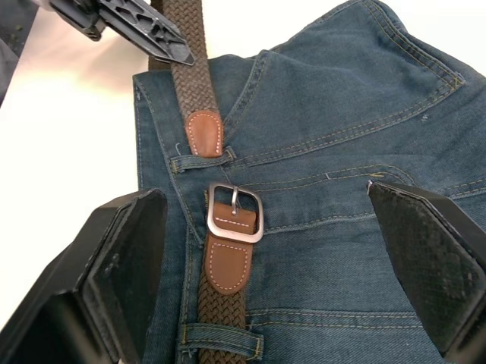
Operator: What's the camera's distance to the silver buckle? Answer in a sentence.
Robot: Looking through the camera, the silver buckle is about 190 mm away.
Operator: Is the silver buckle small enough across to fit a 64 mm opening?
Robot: Yes
